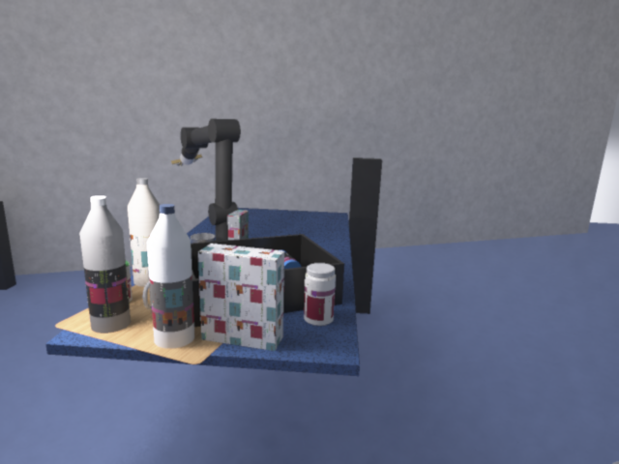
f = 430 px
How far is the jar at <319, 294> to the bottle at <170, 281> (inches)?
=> 13.6 inches
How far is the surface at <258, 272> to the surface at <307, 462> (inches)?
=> 40.7 inches
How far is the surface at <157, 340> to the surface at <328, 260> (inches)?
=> 19.9 inches
